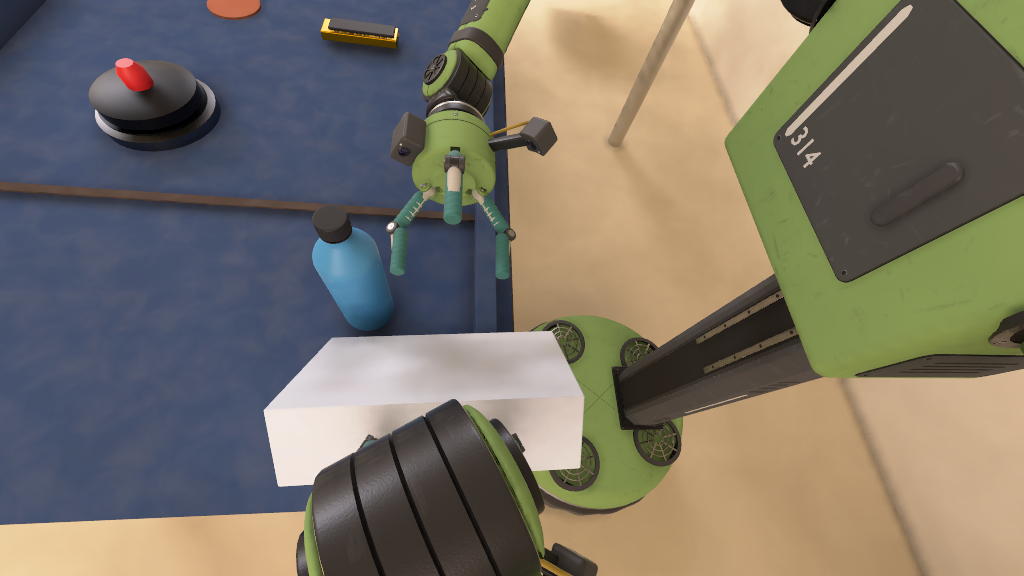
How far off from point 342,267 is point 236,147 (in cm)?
44.4

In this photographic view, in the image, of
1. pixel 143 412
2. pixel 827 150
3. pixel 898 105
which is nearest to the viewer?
pixel 898 105

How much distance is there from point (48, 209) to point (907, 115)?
3.203 ft

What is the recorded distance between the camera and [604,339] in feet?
3.801

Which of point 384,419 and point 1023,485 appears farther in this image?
point 1023,485

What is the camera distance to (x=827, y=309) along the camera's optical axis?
300mm

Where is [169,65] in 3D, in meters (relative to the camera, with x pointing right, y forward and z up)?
(-0.571, 0.639, 0.371)

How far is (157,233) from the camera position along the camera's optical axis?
0.562m

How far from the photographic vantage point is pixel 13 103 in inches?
24.57

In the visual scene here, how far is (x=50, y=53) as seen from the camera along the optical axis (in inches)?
26.86

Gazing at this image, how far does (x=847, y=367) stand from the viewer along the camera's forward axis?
288mm

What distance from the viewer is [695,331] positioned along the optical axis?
2.479 feet

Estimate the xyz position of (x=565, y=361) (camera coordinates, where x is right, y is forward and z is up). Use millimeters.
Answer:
(58, 415, -80)

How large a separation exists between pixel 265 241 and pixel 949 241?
2.388 feet

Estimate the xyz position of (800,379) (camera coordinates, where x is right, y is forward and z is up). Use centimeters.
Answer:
(44.3, 58.7, -14.0)

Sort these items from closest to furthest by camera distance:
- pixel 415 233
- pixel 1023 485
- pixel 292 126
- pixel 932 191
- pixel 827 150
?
1. pixel 932 191
2. pixel 827 150
3. pixel 415 233
4. pixel 292 126
5. pixel 1023 485

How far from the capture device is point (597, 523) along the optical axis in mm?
1146

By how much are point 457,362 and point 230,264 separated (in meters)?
0.396

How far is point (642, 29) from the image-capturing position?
8.032 ft

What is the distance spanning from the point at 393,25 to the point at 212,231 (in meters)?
0.615

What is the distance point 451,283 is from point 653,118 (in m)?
1.917

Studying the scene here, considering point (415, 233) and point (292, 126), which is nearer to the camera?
point (415, 233)
